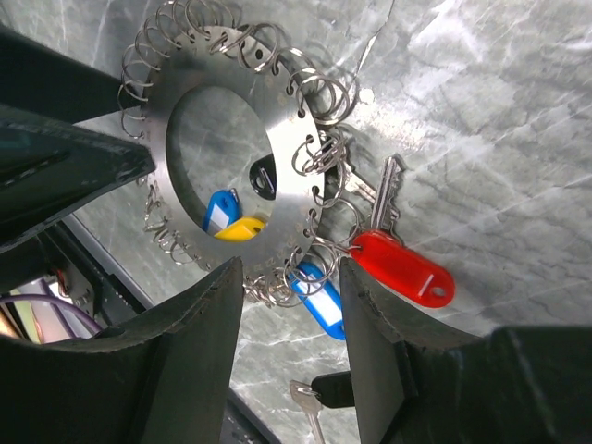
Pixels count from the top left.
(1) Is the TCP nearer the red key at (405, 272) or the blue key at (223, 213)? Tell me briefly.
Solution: My pick is the red key.
